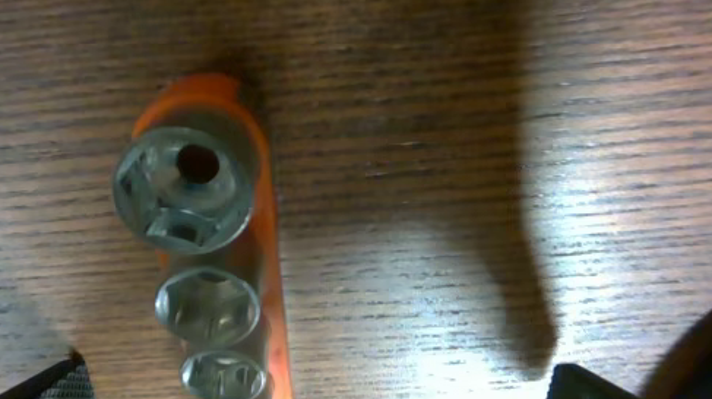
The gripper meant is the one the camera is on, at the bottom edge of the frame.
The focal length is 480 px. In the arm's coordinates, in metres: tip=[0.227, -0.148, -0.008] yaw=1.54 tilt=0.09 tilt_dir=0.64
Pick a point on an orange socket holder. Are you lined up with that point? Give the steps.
Orange socket holder: pixel (209, 91)
Going straight down, the gripper lands at: (312, 371)
Offset right in the image: about -0.014 m
Offset up in the image: about 0.061 m
Image right, in the arm's axes = (cos(yaw), sin(yaw)) = (cos(1.54), sin(1.54)) = (0.031, 1.000)
Image up, in the arm's axes = (-sin(yaw), cos(yaw)) = (-1.000, 0.031)
Move = offset right * image right + offset up * image up = -0.014 * (0.031, 1.000) + 0.061 * (-1.000, 0.031) = (-0.061, -0.012) m
New position = tip + move = (0.227, -0.148) + (-0.061, -0.012) = (0.166, -0.160) m
Distance to move = sqrt((-0.061)^2 + (-0.012)^2) = 0.062 m
Lined up (within 0.02 m)? 0.062 >= 0.02, so no
